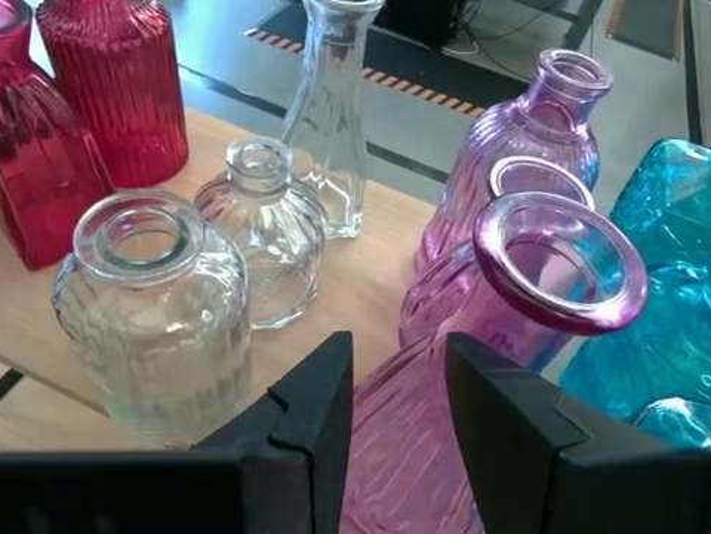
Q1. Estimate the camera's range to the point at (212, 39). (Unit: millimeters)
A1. 2360 mm

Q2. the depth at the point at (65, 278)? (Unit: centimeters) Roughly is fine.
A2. 14 cm

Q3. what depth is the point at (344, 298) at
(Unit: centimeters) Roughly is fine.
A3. 25 cm

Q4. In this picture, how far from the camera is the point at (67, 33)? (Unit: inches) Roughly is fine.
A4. 8 in

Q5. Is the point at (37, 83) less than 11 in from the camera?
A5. yes

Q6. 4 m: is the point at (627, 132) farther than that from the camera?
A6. no

